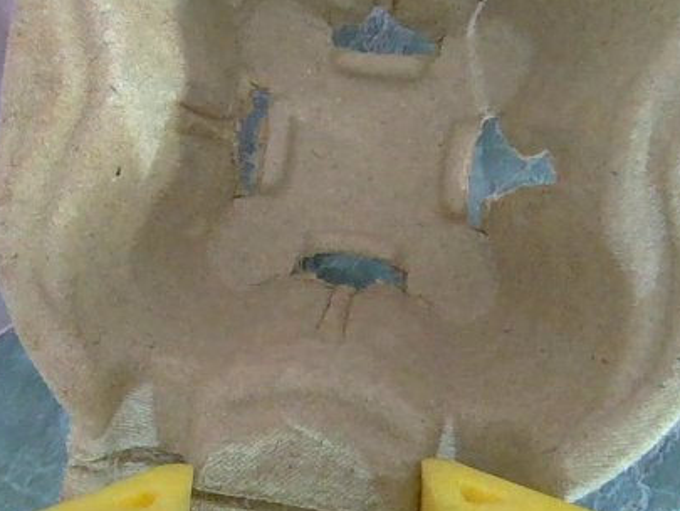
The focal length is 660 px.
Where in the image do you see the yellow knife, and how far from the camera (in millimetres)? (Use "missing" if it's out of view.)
missing

